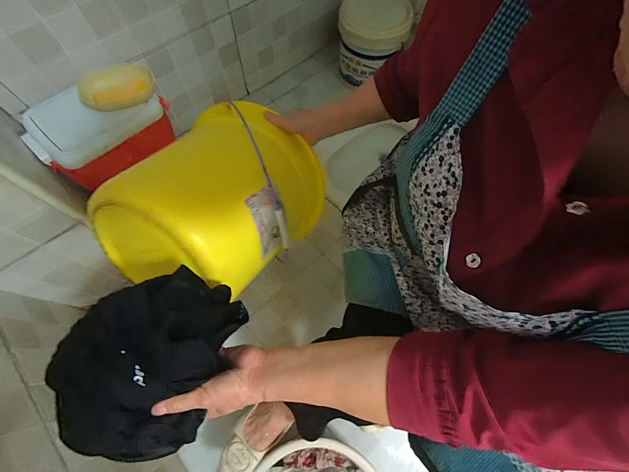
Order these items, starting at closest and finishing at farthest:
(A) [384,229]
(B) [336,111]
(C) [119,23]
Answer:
1. (A) [384,229]
2. (B) [336,111]
3. (C) [119,23]

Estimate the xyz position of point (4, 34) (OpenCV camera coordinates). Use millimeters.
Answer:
(-634, -412, 579)

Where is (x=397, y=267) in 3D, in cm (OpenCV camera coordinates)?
(10.9, 4.1, 36.9)

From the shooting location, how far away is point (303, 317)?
2.637 feet

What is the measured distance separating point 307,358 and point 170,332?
15.2 centimetres

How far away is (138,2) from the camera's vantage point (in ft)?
2.28

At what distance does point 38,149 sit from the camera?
1.971 feet

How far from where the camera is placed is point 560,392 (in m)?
0.19

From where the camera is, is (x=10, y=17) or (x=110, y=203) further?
(x=10, y=17)

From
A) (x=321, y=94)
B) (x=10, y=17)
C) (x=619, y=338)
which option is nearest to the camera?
(x=619, y=338)

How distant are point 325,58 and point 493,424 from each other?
1392 mm

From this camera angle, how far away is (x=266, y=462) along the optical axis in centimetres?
57.0

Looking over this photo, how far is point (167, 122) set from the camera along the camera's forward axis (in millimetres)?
669

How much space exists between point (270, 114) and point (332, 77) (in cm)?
81.9

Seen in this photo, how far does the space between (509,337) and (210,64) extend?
1.06m

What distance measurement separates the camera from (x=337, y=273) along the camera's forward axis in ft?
2.83

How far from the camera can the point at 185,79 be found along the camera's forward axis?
0.88 metres

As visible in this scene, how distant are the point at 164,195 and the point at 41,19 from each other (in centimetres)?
55.1

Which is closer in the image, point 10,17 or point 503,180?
point 503,180

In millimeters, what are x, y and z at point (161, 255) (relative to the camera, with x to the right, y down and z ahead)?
(-248, 32, 458)

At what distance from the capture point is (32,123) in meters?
0.59

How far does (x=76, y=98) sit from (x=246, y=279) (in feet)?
1.80

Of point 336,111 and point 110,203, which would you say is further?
point 336,111
